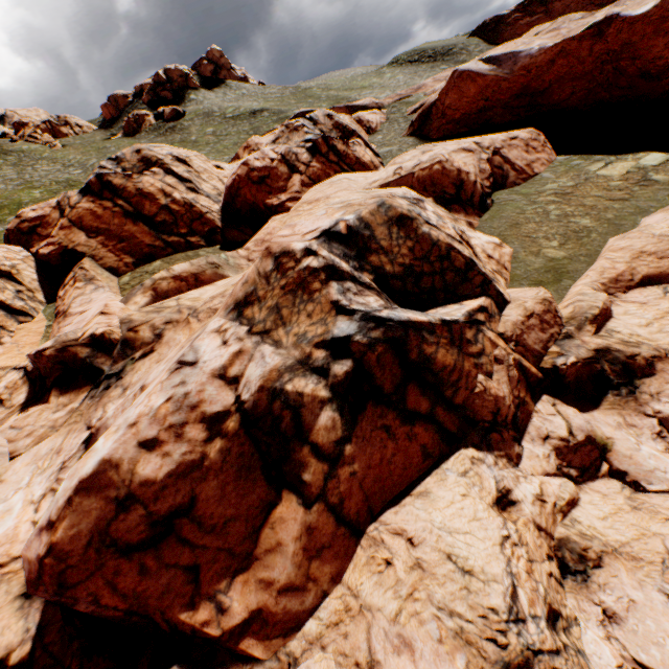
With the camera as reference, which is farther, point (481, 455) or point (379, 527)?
point (481, 455)

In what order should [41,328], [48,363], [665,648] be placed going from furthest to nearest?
[41,328] > [48,363] > [665,648]

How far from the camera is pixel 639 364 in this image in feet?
33.1

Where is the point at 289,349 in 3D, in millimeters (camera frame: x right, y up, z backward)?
(-1192, -397, -8766)

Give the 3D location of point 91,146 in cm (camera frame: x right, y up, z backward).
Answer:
(-4141, 3197, -5700)

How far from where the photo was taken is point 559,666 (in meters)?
5.56

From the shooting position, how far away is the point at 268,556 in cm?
727

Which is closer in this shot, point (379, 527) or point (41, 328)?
point (379, 527)

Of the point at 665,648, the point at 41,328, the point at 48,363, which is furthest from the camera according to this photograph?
the point at 41,328

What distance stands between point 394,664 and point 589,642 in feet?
14.5

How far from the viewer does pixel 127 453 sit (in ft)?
23.1

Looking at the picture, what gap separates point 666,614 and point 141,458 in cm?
1096

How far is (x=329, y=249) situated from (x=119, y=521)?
27.1ft

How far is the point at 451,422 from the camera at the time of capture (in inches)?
350

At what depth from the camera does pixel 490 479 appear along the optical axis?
8.32 metres

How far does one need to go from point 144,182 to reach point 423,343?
91.4 feet

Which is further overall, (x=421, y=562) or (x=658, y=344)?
(x=658, y=344)

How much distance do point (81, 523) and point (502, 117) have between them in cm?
4191

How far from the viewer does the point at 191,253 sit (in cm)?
2547

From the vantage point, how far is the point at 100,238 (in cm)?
2523

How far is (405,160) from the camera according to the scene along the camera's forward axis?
24.8m

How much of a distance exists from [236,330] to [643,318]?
13355 mm

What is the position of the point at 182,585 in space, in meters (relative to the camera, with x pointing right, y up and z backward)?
(-3.29, -5.44, -7.24)
